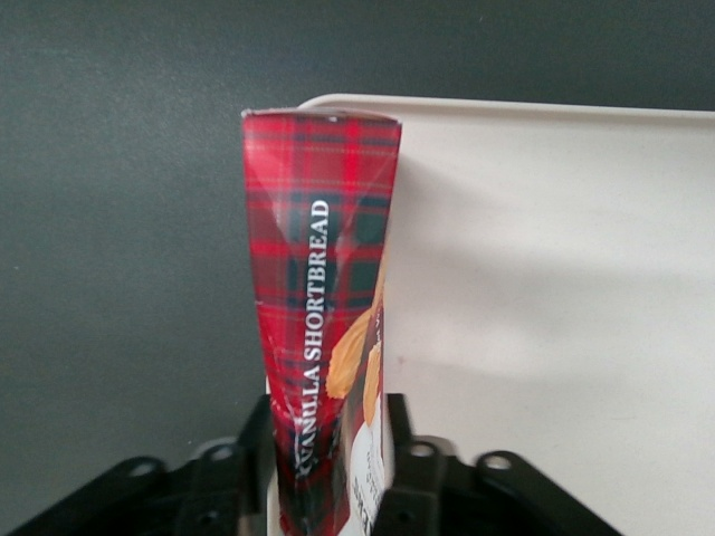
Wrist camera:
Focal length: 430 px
Estimate the camera's range to the shortbread cookie box at pixel (324, 335).
A. 0.155 meters B. 0.110 meters
-> B
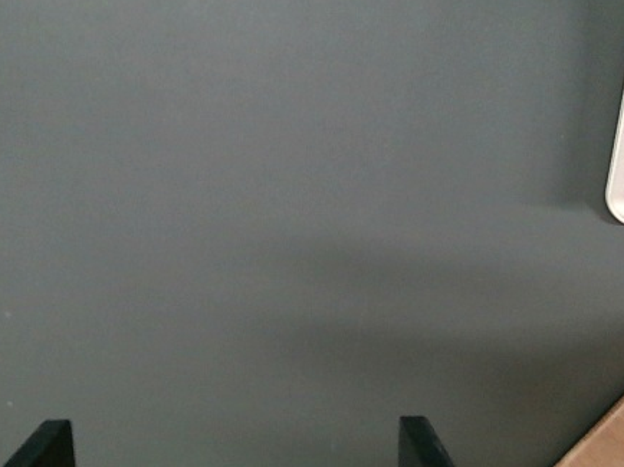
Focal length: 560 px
Estimate the camera's range to pixel (614, 298).
A. 0.151 meters B. 0.592 meters C. 0.299 meters D. 0.076 meters
-> B
